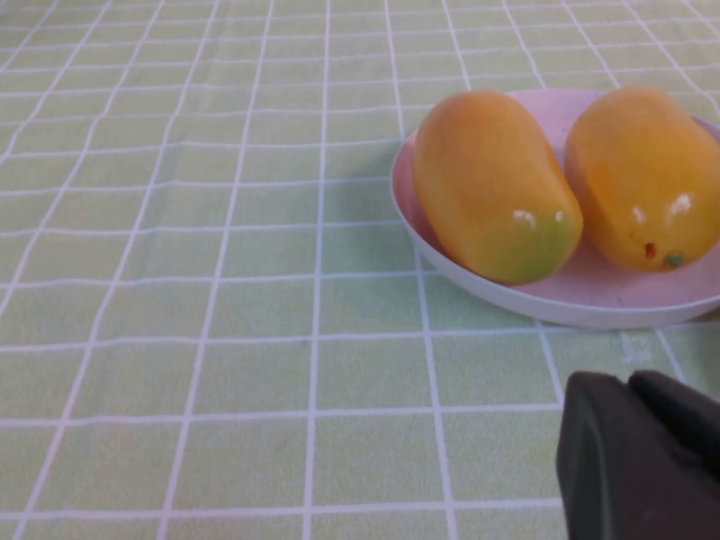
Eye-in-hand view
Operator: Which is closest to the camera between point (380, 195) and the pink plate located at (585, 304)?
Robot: pink plate located at (585, 304)
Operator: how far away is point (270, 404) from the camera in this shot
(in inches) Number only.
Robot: 10.5
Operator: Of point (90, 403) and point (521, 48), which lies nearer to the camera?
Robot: point (90, 403)
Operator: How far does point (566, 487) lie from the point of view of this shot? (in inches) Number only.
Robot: 4.3
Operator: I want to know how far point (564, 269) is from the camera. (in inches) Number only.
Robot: 12.3
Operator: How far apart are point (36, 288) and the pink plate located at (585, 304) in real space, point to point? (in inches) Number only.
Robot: 10.0
